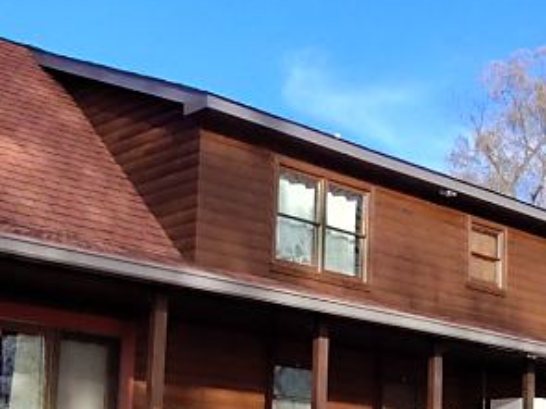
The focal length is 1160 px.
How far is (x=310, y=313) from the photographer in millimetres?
13790

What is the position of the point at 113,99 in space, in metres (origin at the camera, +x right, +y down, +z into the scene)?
(-2.18, -1.44, 15.93)

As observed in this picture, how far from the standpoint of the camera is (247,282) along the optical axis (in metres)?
12.5

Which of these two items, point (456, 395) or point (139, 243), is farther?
point (456, 395)

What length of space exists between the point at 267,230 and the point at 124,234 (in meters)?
2.20

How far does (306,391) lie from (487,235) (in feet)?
15.0

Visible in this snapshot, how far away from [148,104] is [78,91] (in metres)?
1.66

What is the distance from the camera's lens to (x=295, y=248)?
1561 centimetres

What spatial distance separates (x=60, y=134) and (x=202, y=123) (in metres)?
2.10

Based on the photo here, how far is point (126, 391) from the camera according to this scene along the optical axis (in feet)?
44.6

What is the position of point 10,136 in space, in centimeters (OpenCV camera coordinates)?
(-327, -85, 1442)

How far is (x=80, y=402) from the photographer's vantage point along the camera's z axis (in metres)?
13.4

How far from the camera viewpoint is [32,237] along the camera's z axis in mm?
10496

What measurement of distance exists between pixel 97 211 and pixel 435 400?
198 inches

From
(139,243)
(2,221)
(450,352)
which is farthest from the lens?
(450,352)

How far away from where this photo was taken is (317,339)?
13.7m

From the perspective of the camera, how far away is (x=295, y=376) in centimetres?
1593

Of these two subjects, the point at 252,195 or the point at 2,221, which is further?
the point at 252,195

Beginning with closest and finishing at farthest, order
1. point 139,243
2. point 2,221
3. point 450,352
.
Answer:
point 2,221 < point 139,243 < point 450,352

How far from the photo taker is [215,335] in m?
14.8

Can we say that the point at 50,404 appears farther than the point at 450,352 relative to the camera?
No

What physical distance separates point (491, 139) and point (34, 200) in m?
29.2

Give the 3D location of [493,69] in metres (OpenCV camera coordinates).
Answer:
(7.73, -4.73, 41.19)
